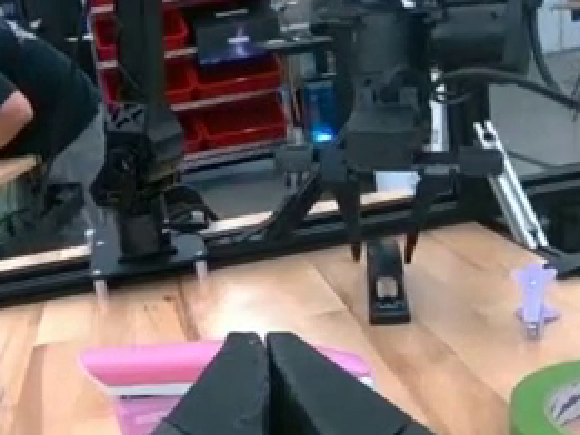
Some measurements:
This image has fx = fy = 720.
> Distance, the spot at column 67, row 411 to the spot at column 21, row 291? I need it in meters. Round it. Answer in JSON.
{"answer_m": 0.29}
> Distance, the spot at column 545, row 362 to the spot at column 194, row 271? I need it in meters. Round it. Answer in JSON.
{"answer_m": 0.40}
> Distance, the spot at column 316, row 402 to the spot at column 403, row 1? I need it in meters. Round it. Answer in JSON.
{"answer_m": 0.52}
> I'd like the distance from the camera to the spot at column 578, row 262. I need it in meters. Round it. Answer in JSON.
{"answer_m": 0.66}
